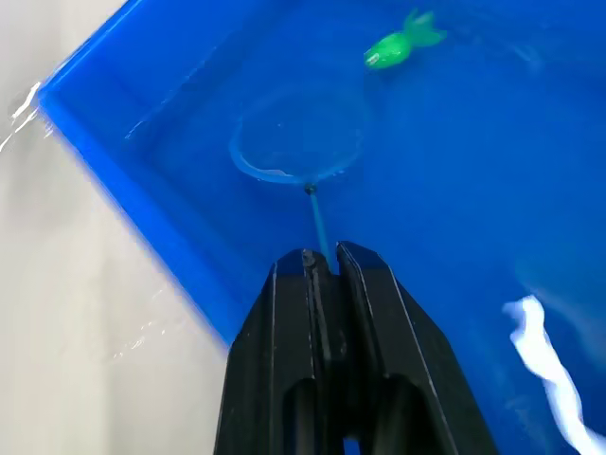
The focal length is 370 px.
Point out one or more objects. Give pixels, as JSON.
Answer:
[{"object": "net", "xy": [298, 142]}]

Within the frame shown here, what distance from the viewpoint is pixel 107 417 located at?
19.9cm

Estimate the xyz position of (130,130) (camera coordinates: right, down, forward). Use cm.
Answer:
(-9.3, -5.0, 19.8)

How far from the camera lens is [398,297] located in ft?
0.22

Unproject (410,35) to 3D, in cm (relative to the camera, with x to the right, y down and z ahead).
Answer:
(5.2, -9.1, 17.7)

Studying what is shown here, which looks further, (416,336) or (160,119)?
(160,119)

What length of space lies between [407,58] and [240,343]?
164mm

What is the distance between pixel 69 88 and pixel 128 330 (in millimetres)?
133

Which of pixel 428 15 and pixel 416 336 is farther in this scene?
pixel 428 15

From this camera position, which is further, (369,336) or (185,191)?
(185,191)

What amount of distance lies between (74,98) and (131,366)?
0.14 m

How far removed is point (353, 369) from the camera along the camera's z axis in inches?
2.40

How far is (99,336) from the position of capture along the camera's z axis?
221 millimetres

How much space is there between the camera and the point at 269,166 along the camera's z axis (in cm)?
17.0

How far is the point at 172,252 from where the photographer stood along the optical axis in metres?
0.11

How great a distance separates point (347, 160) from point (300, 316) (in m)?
0.11

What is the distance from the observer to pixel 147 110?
203mm

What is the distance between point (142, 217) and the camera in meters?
0.12
